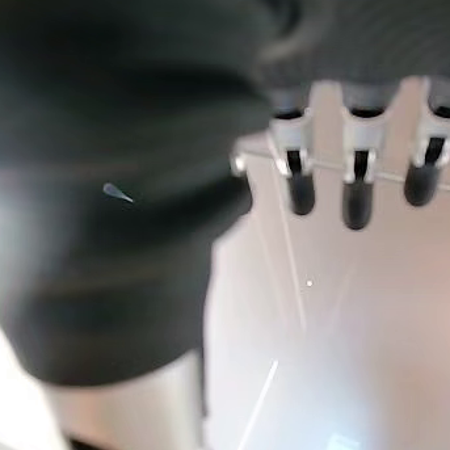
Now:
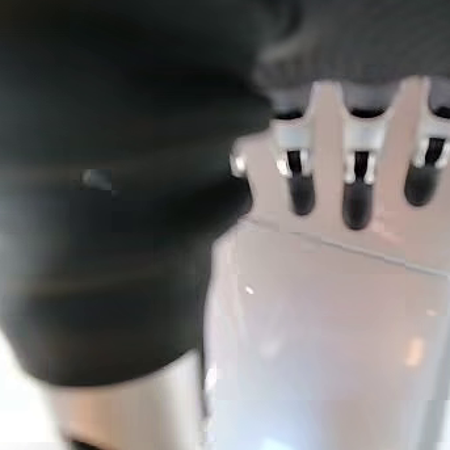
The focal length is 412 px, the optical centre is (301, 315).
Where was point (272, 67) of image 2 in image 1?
on the gripper
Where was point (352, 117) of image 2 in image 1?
on the gripper
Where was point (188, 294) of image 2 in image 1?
on the gripper
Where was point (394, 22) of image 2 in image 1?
on the gripper
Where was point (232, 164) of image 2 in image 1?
on the gripper
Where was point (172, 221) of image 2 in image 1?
on the gripper
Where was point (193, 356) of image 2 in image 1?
on the gripper
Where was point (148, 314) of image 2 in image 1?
on the gripper
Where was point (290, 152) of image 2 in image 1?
on the gripper
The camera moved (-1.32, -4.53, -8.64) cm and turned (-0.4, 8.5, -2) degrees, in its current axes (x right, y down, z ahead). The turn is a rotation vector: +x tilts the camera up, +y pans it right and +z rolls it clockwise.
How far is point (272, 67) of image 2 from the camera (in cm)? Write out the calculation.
Match in image 1: it moves with the camera, so can't triangulate
Depth by eye ~ 6.2 cm
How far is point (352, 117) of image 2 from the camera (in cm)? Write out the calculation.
Match in image 1: it moves with the camera, so can't triangulate
Depth by eye ~ 15.2 cm
